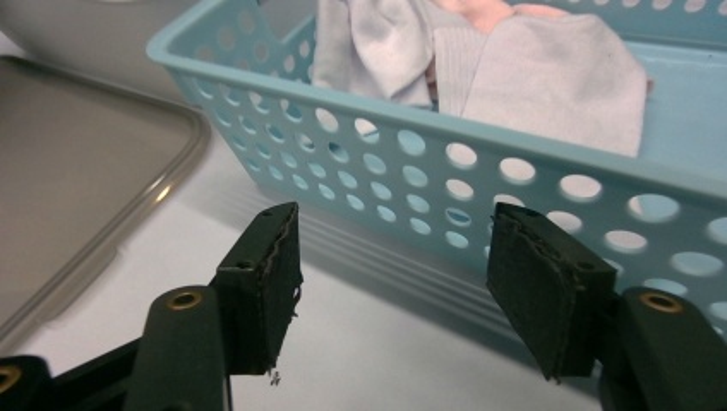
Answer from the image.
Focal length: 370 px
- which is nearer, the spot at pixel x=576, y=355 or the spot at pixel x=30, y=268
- the spot at pixel x=576, y=355
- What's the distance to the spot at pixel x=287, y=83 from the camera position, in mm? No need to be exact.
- 114 millimeters
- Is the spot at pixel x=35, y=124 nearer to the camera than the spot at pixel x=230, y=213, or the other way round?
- the spot at pixel x=230, y=213
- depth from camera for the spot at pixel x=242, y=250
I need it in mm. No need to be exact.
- 76 millimeters
